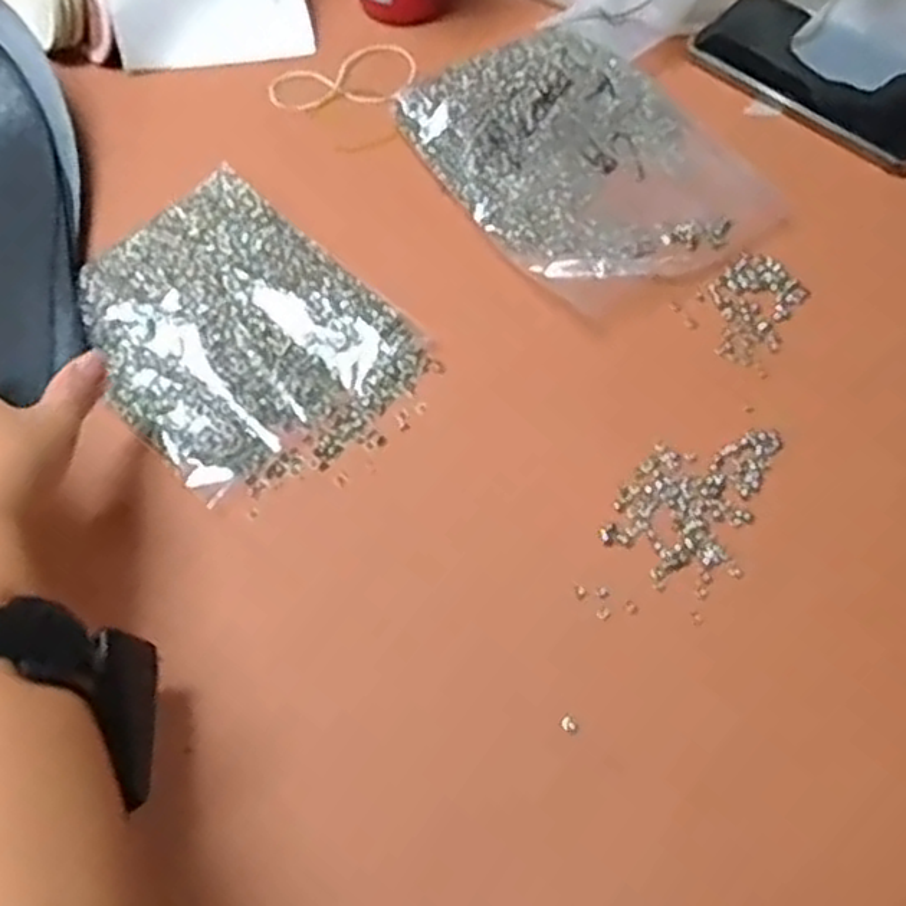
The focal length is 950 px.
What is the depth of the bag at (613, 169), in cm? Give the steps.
Edges: (477, 56), (698, 274)
Actual span ≈ 17.3 cm
Span in pixels = sqrt((698 - 477)^2 + (274 - 56)^2) = 310 px
Depth = focal length * actual span / span in pixels = 950 * 17.3 / 310 = 53.0 cm
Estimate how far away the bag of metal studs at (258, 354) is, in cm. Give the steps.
Edges: (131, 234), (338, 457)
Actual span ≈ 16.0 cm
Span in pixels = sqrt((338 - 131)^2 + (457 - 234)^2) = 304 px
Depth = focal length * actual span / span in pixels = 950 * 16.0 / 304 = 50.0 cm
